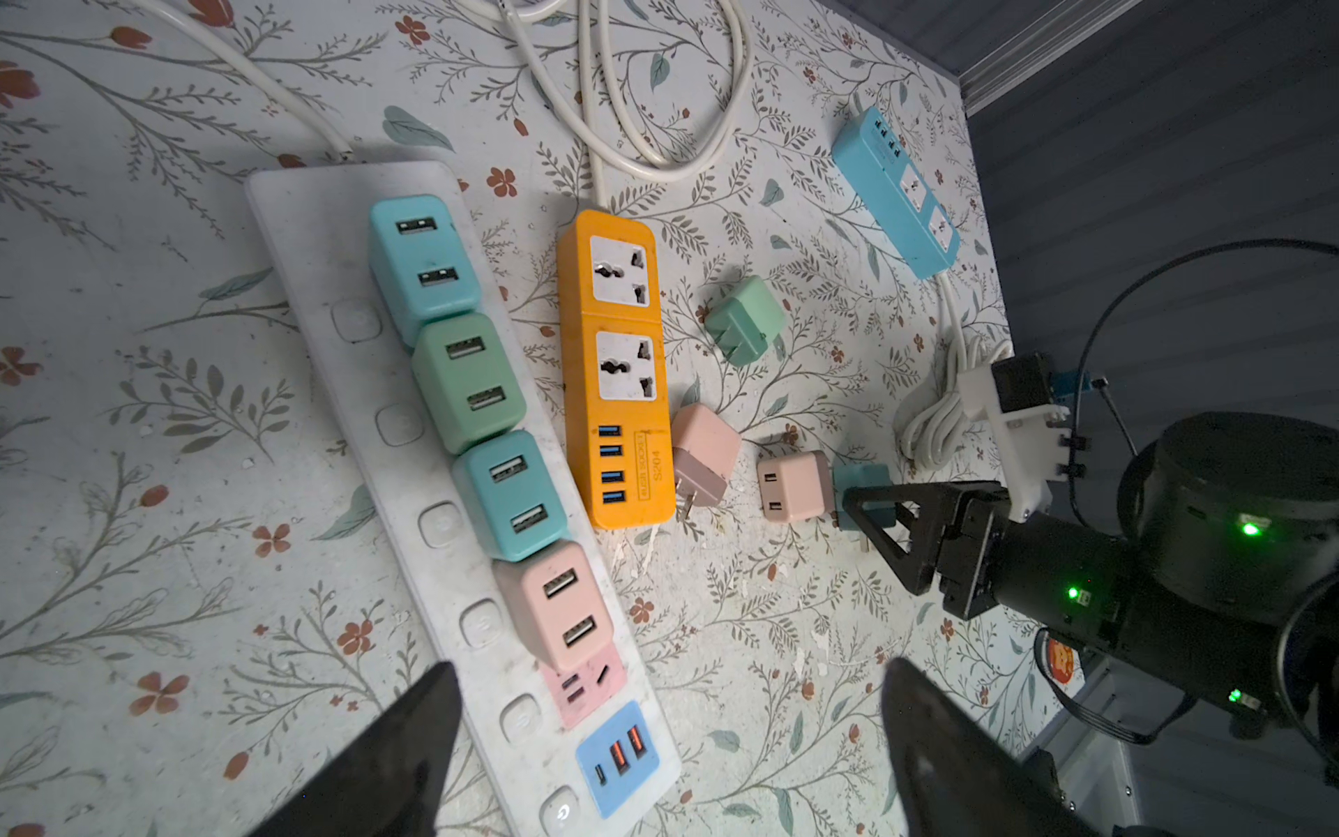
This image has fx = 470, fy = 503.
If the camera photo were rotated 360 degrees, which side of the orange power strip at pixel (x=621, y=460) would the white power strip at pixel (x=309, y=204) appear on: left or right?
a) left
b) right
a)
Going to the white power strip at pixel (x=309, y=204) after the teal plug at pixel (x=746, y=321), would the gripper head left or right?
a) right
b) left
b)
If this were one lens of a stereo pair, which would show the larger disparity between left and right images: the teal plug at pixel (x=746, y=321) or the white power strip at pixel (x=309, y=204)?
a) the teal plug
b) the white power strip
b)
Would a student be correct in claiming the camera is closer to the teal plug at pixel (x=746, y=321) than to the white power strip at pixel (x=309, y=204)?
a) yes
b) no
b)
